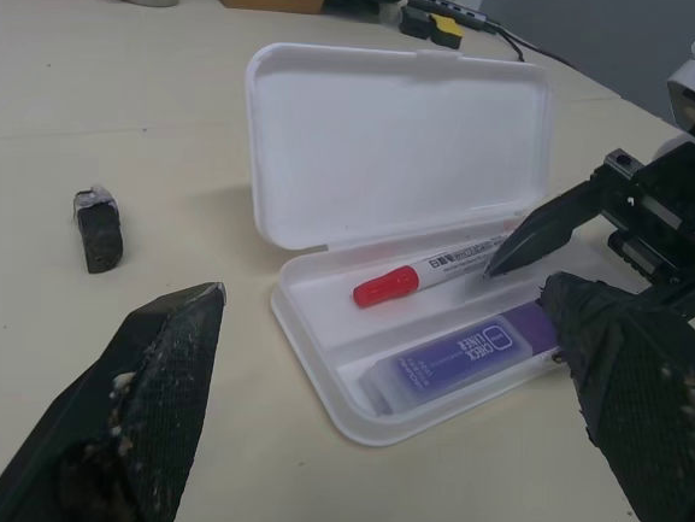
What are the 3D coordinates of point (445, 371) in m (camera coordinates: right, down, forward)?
(0.041, 0.047, 0.199)

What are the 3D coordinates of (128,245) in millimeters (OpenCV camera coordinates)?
(-101, -7, 217)

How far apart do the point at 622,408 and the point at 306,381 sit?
130 millimetres

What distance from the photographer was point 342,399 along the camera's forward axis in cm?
17.6

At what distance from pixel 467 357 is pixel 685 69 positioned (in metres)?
0.140

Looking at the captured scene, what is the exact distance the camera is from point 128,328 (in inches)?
2.90

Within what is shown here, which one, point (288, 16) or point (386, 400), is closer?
point (386, 400)

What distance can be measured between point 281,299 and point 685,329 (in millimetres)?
159

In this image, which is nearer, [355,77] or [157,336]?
[157,336]

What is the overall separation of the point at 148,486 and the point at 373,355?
0.478 ft

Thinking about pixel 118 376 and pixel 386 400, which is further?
pixel 386 400

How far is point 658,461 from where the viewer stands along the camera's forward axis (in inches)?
2.62

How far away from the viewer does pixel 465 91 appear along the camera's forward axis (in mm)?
254

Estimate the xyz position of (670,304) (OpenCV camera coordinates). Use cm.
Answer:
(13.5, 1.8, 19.5)

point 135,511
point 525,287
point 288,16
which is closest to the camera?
point 135,511

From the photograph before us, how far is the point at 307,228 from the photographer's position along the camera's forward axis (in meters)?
0.218

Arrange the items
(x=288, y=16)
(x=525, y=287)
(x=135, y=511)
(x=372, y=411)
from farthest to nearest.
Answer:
1. (x=288, y=16)
2. (x=525, y=287)
3. (x=372, y=411)
4. (x=135, y=511)

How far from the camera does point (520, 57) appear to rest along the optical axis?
0.674 metres

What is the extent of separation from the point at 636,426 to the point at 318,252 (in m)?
0.176

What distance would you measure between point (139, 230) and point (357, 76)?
126mm

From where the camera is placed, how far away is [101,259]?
7.83 inches

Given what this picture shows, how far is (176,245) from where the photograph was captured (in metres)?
0.225

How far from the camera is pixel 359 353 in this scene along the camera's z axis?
7.96 inches
